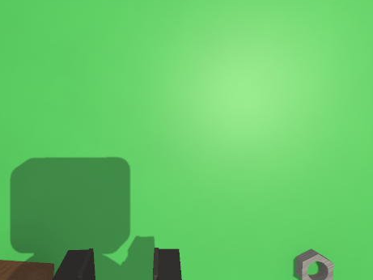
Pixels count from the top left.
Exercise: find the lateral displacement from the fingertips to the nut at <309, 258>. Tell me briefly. Best guess: 3.7 inches right.
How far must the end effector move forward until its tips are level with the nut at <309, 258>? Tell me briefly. Around 1.4 inches forward.
